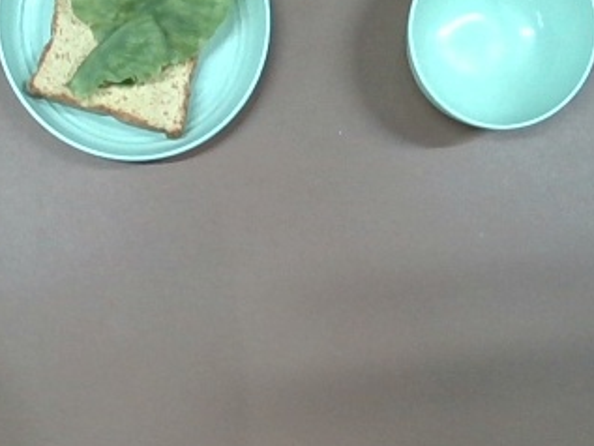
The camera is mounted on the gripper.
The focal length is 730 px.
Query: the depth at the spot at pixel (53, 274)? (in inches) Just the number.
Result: 21.3
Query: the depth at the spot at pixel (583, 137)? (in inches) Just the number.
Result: 23.6
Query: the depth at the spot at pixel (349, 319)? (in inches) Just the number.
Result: 22.5
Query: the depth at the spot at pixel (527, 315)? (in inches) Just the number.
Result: 23.2
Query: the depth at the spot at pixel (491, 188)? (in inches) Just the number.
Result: 23.2
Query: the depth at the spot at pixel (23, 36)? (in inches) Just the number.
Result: 21.0
